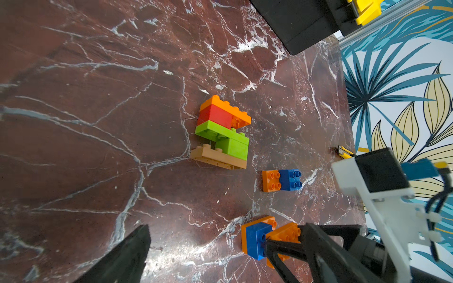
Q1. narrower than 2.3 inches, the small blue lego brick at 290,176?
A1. Yes

